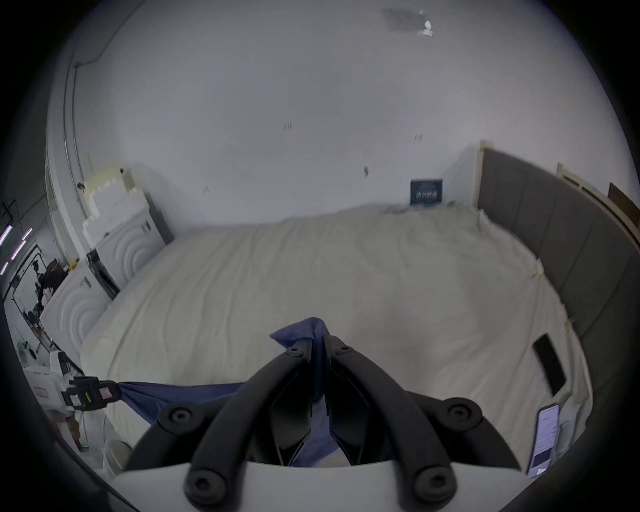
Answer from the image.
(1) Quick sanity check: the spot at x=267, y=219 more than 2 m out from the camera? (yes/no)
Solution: No
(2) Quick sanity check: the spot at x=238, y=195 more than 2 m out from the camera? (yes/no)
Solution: No
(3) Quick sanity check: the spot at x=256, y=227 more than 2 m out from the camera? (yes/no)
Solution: No
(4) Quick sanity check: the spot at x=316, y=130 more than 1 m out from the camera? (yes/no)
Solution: No
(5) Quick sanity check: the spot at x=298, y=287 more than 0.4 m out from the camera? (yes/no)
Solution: Yes
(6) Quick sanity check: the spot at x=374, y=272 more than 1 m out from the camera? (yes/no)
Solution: No
